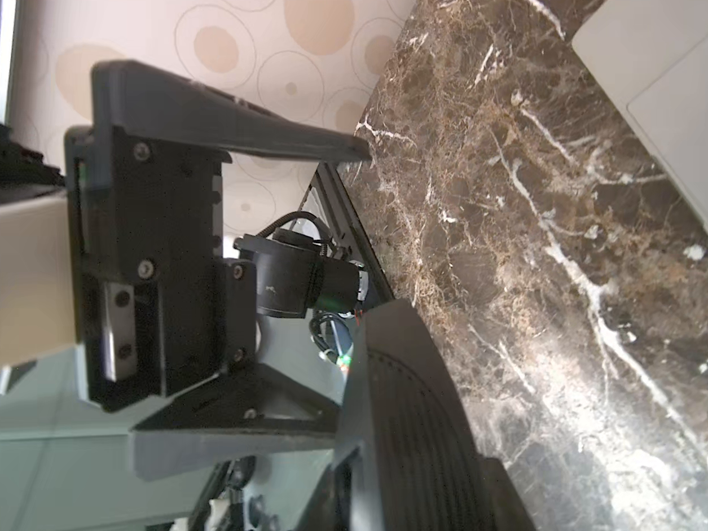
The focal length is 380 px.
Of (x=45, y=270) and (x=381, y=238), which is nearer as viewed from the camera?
(x=45, y=270)

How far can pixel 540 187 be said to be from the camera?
11.27 inches

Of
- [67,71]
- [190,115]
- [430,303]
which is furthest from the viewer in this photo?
[67,71]

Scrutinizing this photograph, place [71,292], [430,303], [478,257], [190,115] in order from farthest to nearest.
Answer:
[430,303] → [478,257] → [71,292] → [190,115]

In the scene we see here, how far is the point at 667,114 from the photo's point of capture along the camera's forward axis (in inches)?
8.03

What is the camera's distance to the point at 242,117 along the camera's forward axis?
13.2cm

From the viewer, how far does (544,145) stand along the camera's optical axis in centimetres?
29.1

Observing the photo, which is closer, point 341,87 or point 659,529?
point 659,529

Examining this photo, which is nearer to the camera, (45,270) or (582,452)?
(45,270)

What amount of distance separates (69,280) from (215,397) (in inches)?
2.62

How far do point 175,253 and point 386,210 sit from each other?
35.0 cm

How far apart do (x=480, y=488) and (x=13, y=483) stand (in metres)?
3.021

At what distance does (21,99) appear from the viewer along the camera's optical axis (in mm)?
573

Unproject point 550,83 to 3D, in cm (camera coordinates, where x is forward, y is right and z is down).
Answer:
(29.7, 16.8, -14.4)

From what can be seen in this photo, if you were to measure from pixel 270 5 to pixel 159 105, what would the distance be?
524 millimetres

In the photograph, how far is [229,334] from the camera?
19.0 cm

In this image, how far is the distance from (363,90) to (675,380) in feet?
1.983

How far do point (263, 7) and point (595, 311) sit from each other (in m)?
0.572

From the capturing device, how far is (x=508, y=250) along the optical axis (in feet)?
0.999

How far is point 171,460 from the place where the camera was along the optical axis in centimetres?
15.1

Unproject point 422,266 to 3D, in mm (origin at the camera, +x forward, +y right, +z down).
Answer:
(401, 77, 1)

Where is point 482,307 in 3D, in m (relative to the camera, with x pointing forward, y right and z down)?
(0.317, 0.114, 0.034)

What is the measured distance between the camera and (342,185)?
62.9 cm
